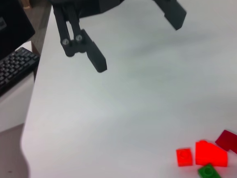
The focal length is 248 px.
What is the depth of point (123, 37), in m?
0.443
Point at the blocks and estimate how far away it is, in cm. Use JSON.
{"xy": [213, 154], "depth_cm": 25.8}
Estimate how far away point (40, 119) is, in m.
0.366
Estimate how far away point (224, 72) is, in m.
0.338
